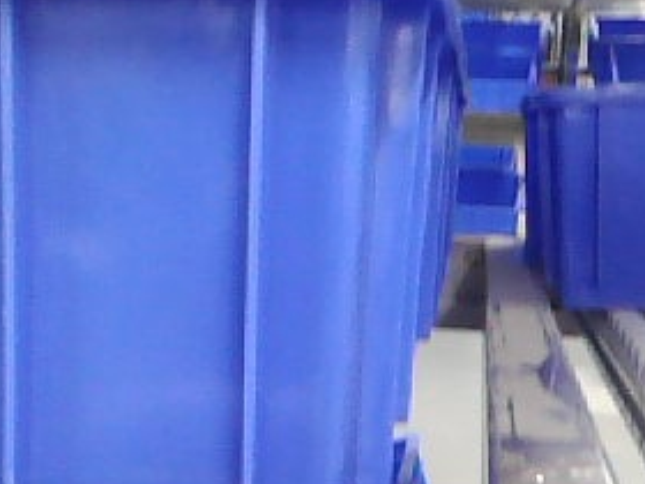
**Question:** What's the z-distance of the surface at (270,213) from the camera? Round it. Don't use digits.
**Answer:** Twenty-nine centimetres.

**Question:** Estimate the distance that separates the surface at (86,240) and the surface at (395,231). Round it. Don't use digits.
**Answer:** Eight centimetres.

**Question:** Checking: how far is the surface at (167,203) from my camera right now? Round it. Don't use digits.
**Answer:** Twenty-nine centimetres.

**Question:** Give me the depth of the surface at (61,365). Round it. Don't use digits.
**Answer:** Thirty centimetres.

